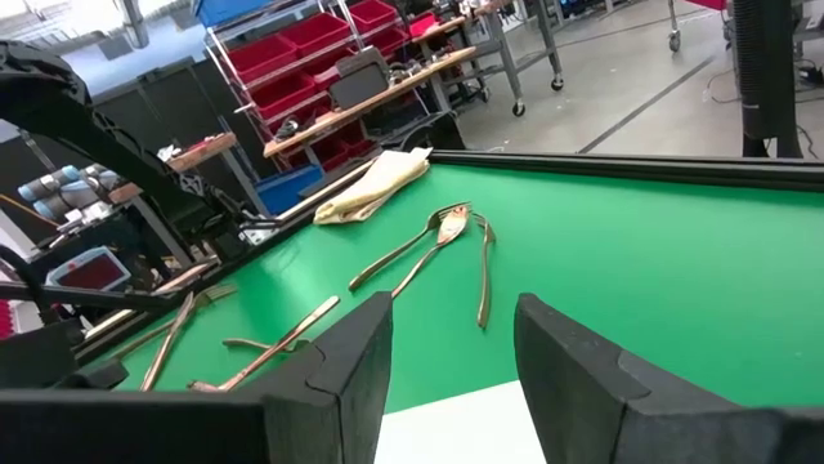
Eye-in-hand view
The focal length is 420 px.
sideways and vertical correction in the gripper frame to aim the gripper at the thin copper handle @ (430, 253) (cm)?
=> It's 0.8 cm to the right and 12.8 cm down in the gripper's frame.
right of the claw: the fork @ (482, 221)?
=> Yes.
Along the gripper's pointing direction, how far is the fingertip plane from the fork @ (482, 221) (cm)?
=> I'd say 34.8 cm.
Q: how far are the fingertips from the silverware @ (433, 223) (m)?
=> Distance is 0.406 m.
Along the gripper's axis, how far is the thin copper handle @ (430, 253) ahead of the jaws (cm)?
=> Still 33.3 cm.
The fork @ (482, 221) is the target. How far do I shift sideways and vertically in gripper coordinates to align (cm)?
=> To center the fork @ (482, 221) on the tool axis, the gripper moves 6.5 cm to the right and 9.5 cm down.
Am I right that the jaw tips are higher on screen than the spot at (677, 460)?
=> Yes.
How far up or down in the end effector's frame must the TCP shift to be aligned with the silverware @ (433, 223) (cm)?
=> The up/down move of the end effector in its own frame that lines it up with the silverware @ (433, 223) is 11.3 cm down.
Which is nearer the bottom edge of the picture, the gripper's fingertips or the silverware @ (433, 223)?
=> The gripper's fingertips are closer to the bottom edge than the silverware @ (433, 223).
